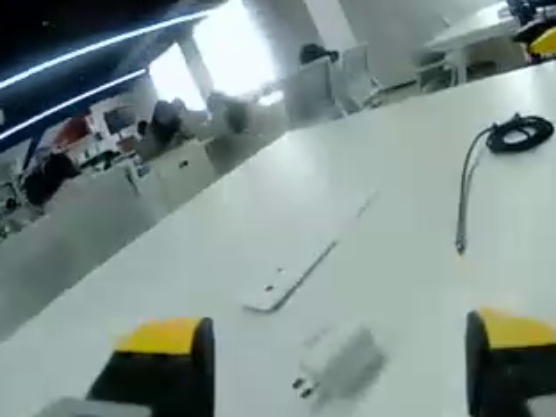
### Relative to the surface at (458, 177), how far back does the surface at (193, 118) sit (cm)? Return JSON.
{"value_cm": 310}

### Depth of the surface at (248, 113) from the viewer (cm)? Return JSON.
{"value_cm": 256}

### Can you estimate how far the surface at (248, 113) is from the surface at (298, 79) (cm)? Return JSON.
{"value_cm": 44}

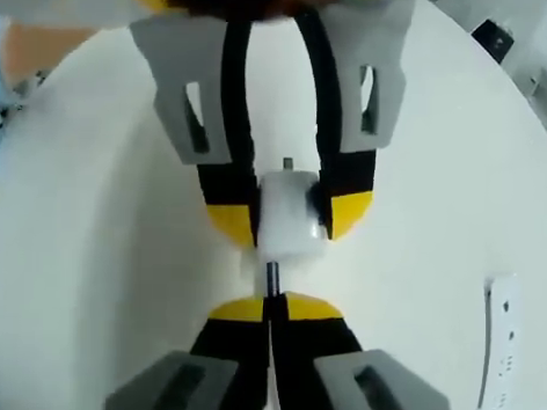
### Relative to the surface at (402, 220), how far back does the surface at (416, 149) sit (cm)? Return JSON.
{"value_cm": 4}

### Depth of the surface at (410, 240) from the viewer (cm)? Return JSON.
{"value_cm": 16}

### Can you estimate how far the surface at (402, 220) is from the surface at (410, 72) (cm)? Return JSON.
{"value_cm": 26}

